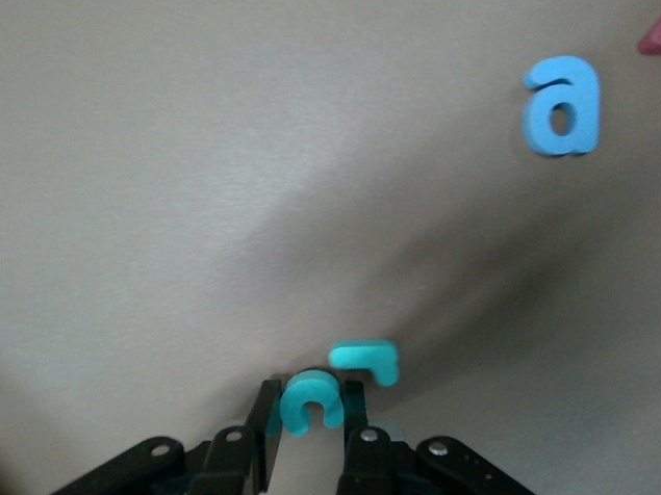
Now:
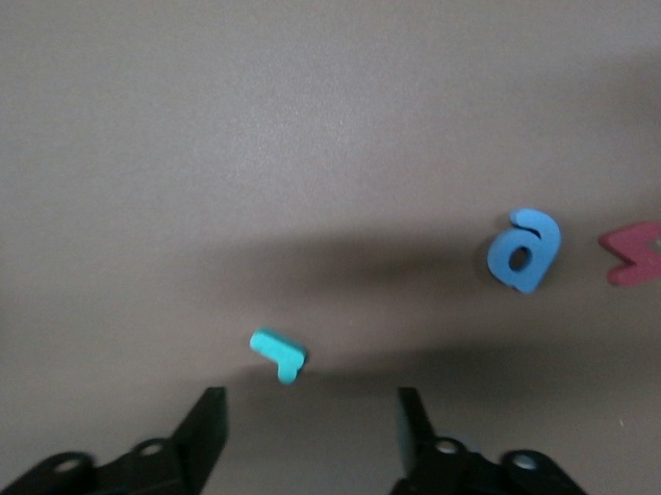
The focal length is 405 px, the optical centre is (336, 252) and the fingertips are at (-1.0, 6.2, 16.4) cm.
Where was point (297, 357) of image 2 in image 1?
[388, 352]
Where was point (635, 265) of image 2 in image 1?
out of view
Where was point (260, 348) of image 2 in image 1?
[346, 362]
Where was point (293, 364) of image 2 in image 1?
[387, 361]
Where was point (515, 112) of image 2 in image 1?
out of view
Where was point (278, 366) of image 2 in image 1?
[373, 371]
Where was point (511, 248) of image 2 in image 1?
[545, 113]
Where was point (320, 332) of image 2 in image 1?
[396, 314]
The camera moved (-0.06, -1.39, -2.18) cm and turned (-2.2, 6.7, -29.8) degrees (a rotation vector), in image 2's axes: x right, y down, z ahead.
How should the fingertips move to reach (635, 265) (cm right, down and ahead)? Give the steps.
Match in image 1: out of view, so can't triangulate
Depth by eye ≈ 17.4 cm
Right of the camera ≈ 13.0 cm
Down from the camera ≈ 0.6 cm
Offset = (right, down, depth) - fingertips = (13.0, 0.6, 17.4) - (-1.0, 6.2, 16.4) = (14.0, -5.6, 1.0) cm
Between the fingers? no
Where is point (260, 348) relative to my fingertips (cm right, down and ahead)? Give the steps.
Match in image 1: (346, 362)
Lens distortion: small
Without the rotation = (346, 362) rotated by (2.2, -6.7, 29.8) degrees = (248, 326)
Parallax in y = 326 - 348 = -22 px
Pixels from centre = 326 - 252 = 74 px
Depth = (focal length × move down - pixels from centre × move ahead) / parallax = (405 × (-1.39) - 74 × (-2.18)) / (-22) = (-562.95 - (-161.32)) / (-22) = -401.63 / (-22) = 18.3 cm
Right of the camera = (x - centre x) × depth / focal length = (260 - 336) × 18.3 / 405 = -3.4 cm
Down from the camera = (y - centre y) × depth / focal length = (348 - 252) × 18.3 / 405 = 4.3 cm
Offset = (right, down, depth) - fingertips = (-3.4, 4.3, 18.3) - (-1.0, 6.2, 16.4) = (-2.4, -1.9, 1.9) cm
Between the fingers? no
